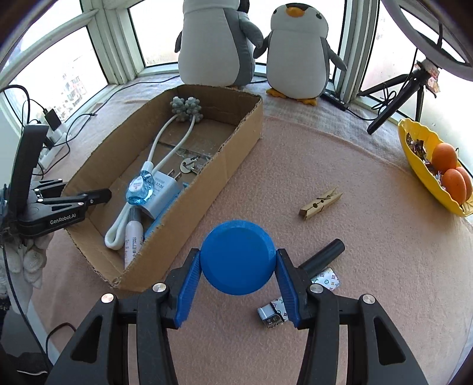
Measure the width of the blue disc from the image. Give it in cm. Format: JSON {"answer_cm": 4.7}
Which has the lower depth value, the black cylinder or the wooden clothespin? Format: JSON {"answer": "black cylinder"}
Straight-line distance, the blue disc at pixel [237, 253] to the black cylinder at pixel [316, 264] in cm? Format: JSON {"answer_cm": 8.9}
